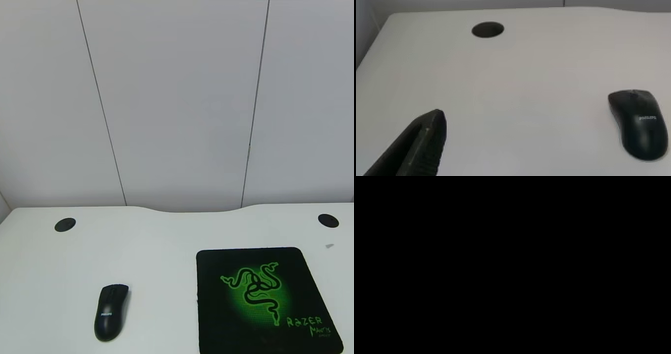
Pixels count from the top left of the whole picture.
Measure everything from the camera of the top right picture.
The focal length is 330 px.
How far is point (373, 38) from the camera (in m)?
0.655
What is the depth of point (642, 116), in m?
0.390
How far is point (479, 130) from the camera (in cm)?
42.4
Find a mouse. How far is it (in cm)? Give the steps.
Location: (638, 123)
Edge pixels: (621, 130), (662, 116)
Size in pixels = sqrt((662 - 621)**2 + (130 - 116)**2) = 43 px
Real size ~ 5.1 cm
Depth = focal length * real size / size in pixels = 330 * 5.1 / 43 = 39.1 cm
